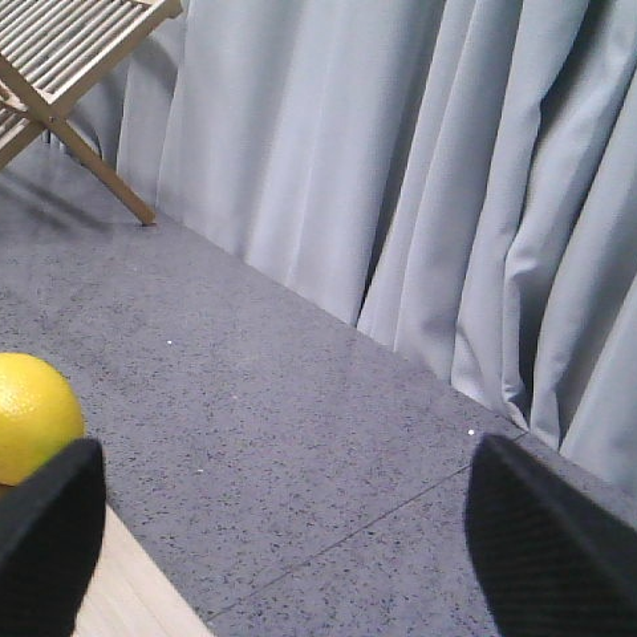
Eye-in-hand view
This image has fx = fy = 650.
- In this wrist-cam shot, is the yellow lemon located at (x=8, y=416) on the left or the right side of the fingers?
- Left
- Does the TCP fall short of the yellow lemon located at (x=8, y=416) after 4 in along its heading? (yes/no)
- Yes
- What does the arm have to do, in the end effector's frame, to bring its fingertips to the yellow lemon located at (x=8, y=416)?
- 5.6 in to the left, 3.8 in down, 7.5 in forward
